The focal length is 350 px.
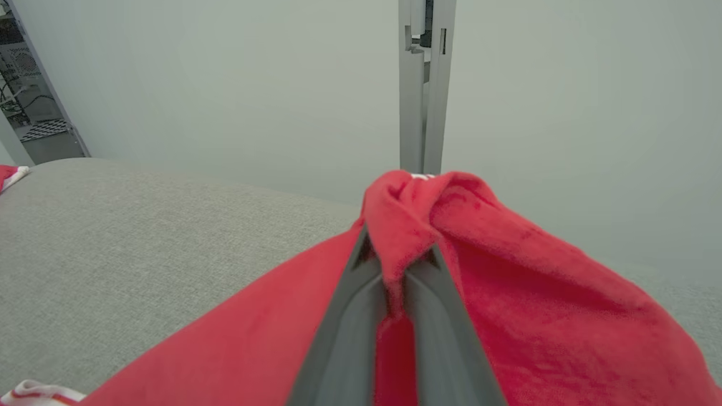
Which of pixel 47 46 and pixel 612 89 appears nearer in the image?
pixel 612 89

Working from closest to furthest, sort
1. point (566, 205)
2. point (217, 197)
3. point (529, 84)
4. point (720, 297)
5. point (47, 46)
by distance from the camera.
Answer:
point (720, 297) → point (217, 197) → point (529, 84) → point (566, 205) → point (47, 46)

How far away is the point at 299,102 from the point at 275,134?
0.098 m

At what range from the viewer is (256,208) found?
408mm

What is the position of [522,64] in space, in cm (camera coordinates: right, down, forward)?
(22.5, -19.2, 46.9)

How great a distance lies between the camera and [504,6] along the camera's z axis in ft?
1.438

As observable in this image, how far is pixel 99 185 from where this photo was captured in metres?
0.466

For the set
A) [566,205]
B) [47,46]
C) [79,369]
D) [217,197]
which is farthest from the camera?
[47,46]

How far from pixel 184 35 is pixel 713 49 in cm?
81.7

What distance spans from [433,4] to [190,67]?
49.2cm

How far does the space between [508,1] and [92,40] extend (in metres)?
0.844

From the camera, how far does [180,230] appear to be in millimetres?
371

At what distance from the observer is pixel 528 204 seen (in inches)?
22.85

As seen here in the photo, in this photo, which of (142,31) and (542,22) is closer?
(542,22)

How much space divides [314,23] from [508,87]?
12.51 inches

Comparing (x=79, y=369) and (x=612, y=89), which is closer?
(x=79, y=369)

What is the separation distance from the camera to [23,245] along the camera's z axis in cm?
36.2

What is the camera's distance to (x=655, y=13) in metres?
0.379

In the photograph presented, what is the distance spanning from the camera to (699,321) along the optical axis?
257mm

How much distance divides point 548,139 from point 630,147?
4.31 inches

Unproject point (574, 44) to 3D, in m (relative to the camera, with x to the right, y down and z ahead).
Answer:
(0.278, -0.206, 0.430)

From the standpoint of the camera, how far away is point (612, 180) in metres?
0.505

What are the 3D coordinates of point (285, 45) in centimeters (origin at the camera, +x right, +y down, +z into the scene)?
(-12.8, -26.8, 59.6)
